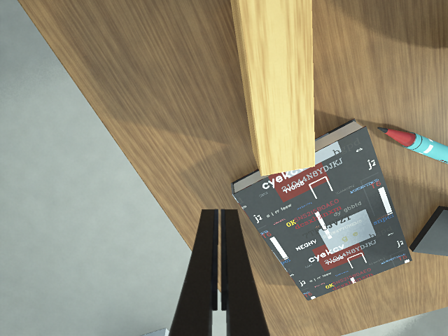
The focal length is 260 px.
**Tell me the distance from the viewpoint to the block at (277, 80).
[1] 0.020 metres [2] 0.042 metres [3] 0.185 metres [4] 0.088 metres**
[3]

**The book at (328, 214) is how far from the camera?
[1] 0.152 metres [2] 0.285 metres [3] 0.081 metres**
[2]

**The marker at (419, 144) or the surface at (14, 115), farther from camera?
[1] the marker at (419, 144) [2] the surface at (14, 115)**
[2]

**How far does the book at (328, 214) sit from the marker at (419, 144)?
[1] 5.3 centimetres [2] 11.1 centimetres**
[2]

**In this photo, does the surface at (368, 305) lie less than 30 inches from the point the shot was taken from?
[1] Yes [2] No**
[1]

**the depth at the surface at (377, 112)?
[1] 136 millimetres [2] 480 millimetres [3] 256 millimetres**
[3]

